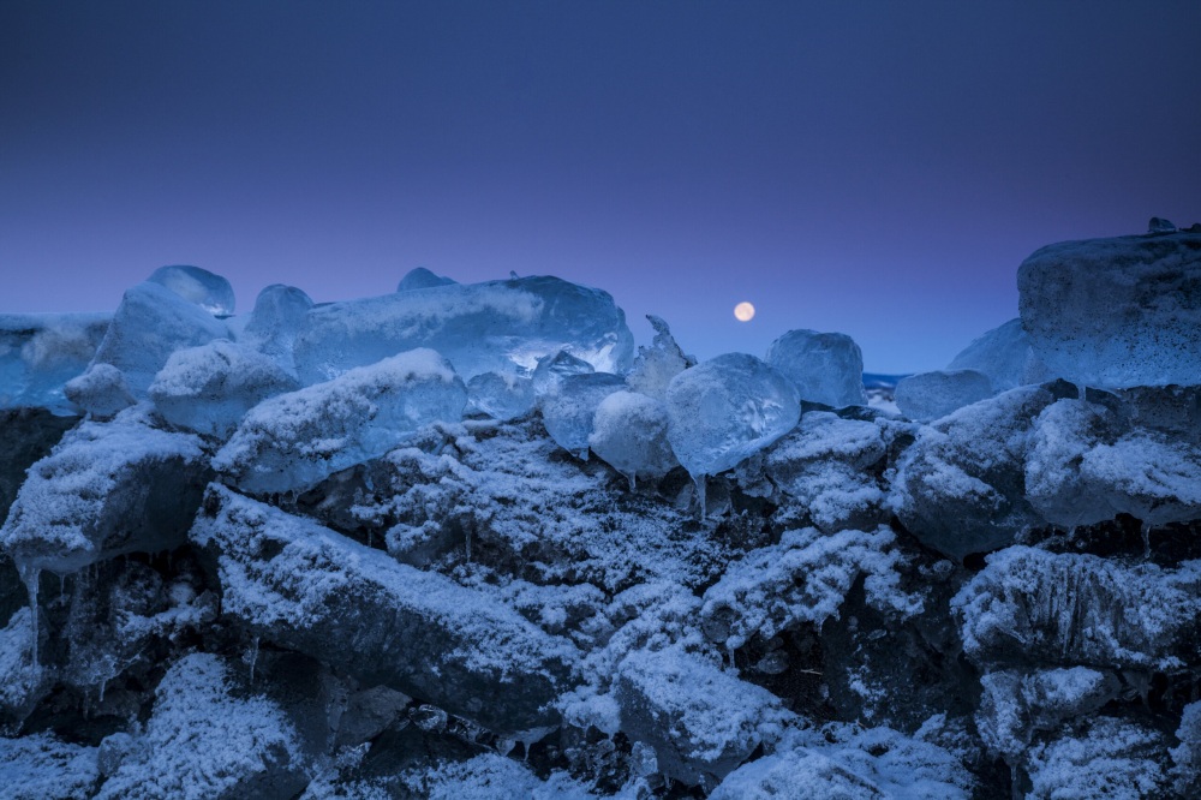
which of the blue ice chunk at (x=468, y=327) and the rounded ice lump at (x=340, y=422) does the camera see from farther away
The blue ice chunk is deeper.

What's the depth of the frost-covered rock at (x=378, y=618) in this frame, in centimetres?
The camera is 129.7 cm from the frost-covered rock at (x=378, y=618).

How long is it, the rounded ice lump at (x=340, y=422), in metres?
It comes to about 0.489 m.

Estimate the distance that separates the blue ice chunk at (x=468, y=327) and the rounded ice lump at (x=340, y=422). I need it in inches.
Somewhere around 18.3 in.

